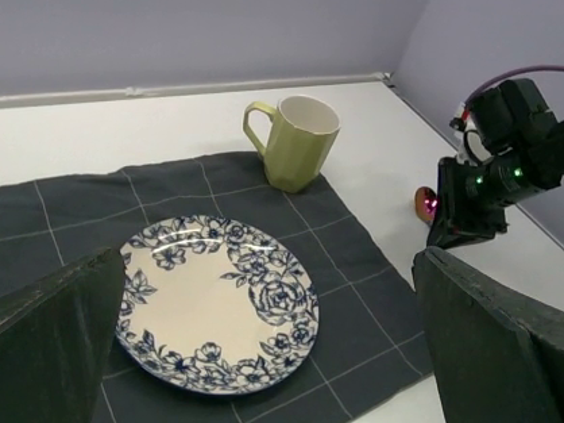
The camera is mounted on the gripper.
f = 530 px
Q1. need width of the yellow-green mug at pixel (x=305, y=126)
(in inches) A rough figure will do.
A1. 4 inches.

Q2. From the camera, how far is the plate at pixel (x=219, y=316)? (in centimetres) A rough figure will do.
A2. 52 centimetres.

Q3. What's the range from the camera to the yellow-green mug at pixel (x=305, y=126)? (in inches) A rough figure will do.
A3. 27 inches.

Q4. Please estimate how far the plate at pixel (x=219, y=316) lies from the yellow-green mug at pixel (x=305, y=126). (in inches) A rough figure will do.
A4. 11 inches.

